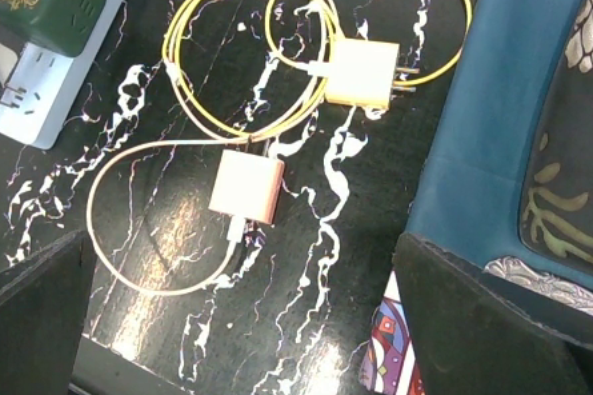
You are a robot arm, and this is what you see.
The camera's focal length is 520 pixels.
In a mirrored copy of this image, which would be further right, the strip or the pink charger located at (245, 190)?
the strip
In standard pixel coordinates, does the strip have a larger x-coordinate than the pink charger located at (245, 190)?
no
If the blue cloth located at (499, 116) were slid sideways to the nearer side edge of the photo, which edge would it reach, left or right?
right
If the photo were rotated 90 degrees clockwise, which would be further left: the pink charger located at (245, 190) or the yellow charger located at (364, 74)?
the pink charger
